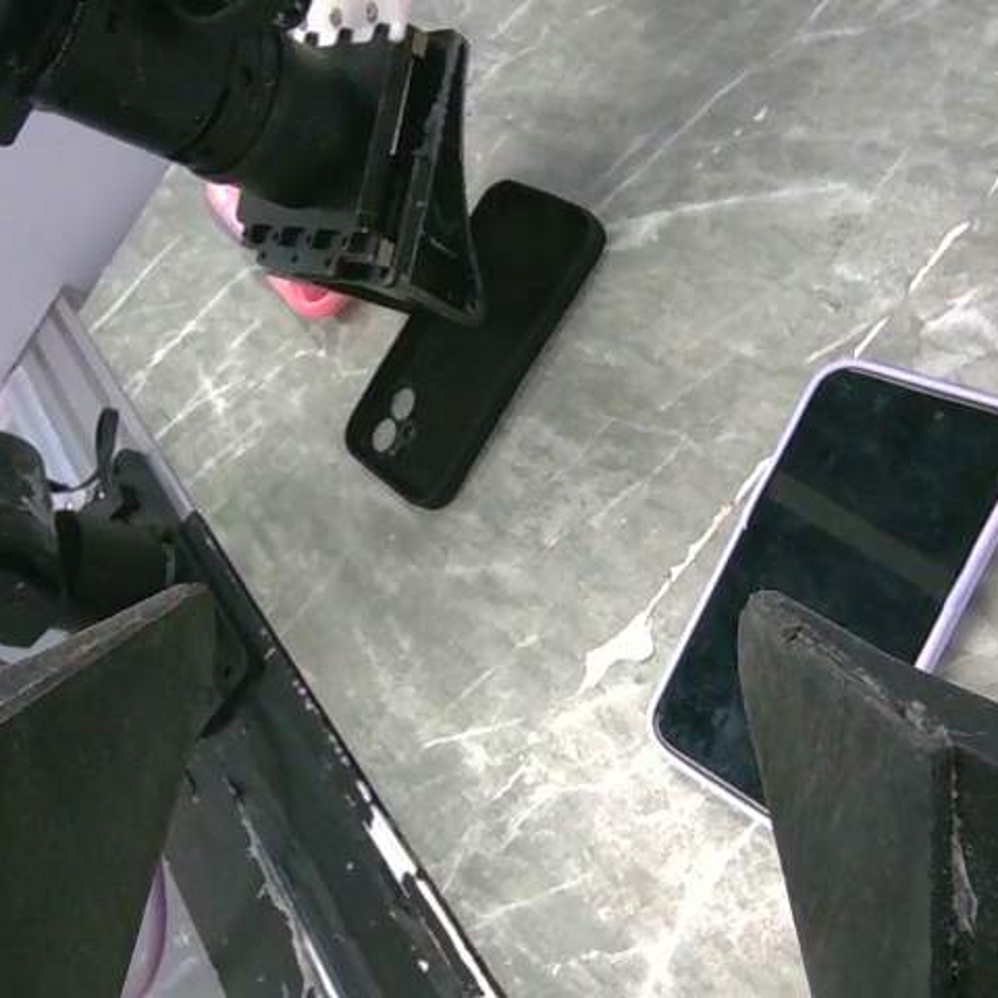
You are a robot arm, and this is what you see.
the phone seen at x=888, y=493 forward separation from fingertips along the approach axis (millimetres) = 105
gripper lateral delta to the phone seen at x=888, y=493 (millimetres; positive means right) = 126
